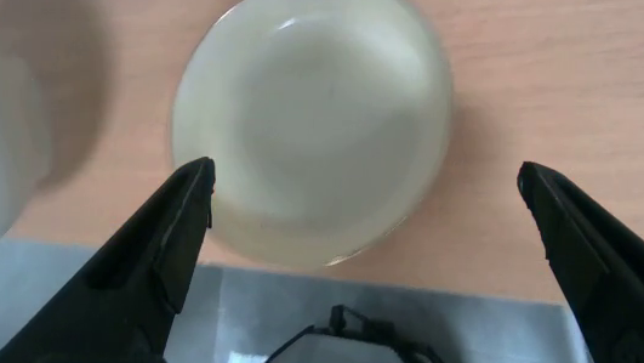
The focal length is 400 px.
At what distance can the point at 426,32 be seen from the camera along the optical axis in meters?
0.174

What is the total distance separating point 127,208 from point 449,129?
0.191 meters

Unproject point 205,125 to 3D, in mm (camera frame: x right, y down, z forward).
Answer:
(-59, -28, 204)

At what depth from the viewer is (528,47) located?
0.163 meters

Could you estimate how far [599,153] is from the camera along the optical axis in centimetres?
15.2

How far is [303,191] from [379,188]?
0.034 m

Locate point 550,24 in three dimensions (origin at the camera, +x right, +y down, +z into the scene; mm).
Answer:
(96, -66, 161)

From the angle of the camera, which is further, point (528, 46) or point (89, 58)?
point (89, 58)

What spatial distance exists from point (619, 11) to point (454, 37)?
0.211ft

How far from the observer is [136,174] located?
24.2cm

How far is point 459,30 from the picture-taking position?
17.4 centimetres

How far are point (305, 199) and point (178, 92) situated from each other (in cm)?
9.3

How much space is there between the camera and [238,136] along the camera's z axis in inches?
7.78

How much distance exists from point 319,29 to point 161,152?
4.55 inches

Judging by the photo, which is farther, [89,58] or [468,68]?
[89,58]

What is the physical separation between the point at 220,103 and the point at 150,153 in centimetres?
6.4

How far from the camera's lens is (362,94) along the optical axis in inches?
7.11

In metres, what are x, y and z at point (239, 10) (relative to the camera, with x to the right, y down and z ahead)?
(-0.042, -0.089, 0.208)

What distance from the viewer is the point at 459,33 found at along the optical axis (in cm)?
17.4

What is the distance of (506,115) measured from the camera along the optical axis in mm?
166

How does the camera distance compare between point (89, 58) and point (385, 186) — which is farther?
point (89, 58)
